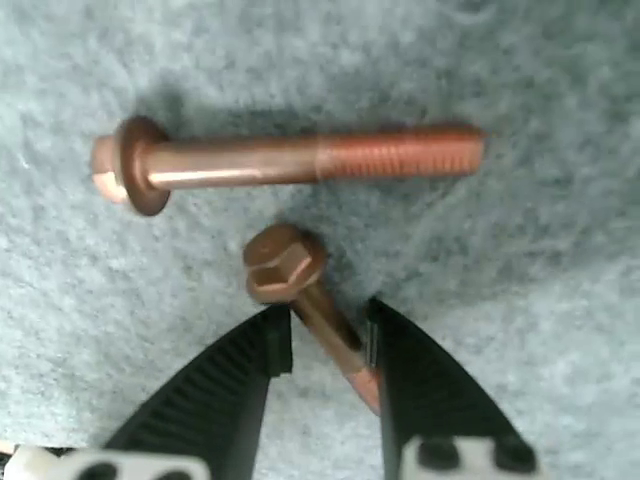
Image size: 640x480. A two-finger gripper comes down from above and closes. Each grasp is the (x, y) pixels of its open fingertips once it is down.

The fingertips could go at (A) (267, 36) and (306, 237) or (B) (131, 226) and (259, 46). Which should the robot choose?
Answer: A

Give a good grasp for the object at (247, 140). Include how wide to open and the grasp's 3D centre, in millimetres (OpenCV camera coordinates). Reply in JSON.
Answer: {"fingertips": [[278, 67], [292, 216]], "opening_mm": 33, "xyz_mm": [-6, -18, 92]}

